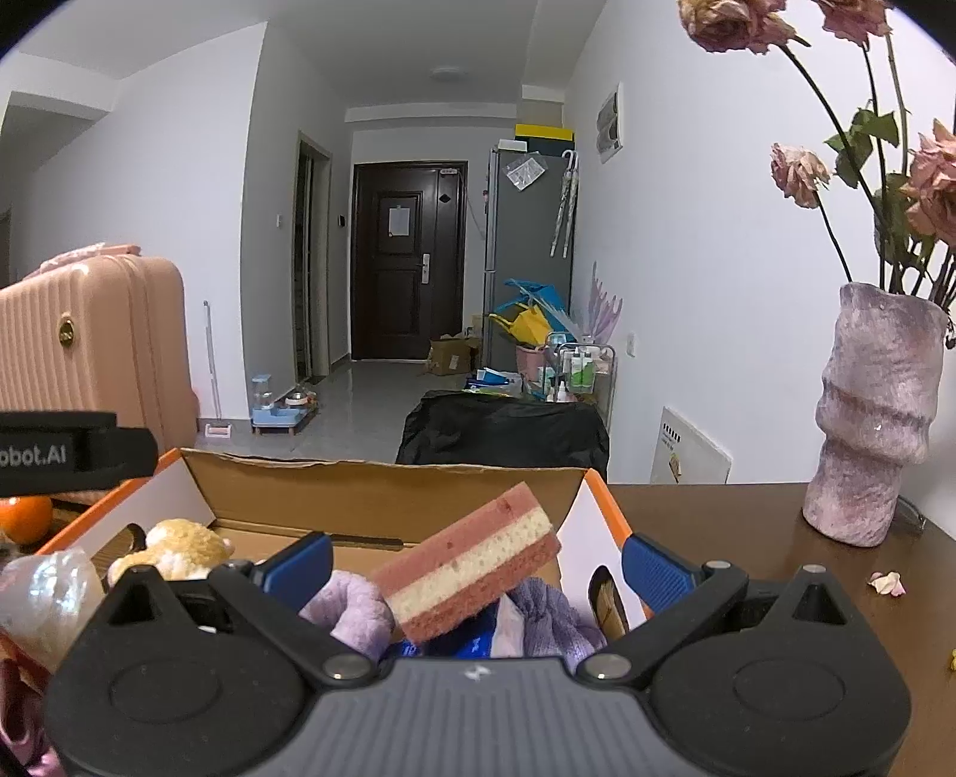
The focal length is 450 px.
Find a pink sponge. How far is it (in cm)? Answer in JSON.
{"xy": [446, 578], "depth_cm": 15.3}
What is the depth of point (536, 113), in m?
2.82
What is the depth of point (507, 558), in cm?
16.0
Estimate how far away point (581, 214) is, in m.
2.36
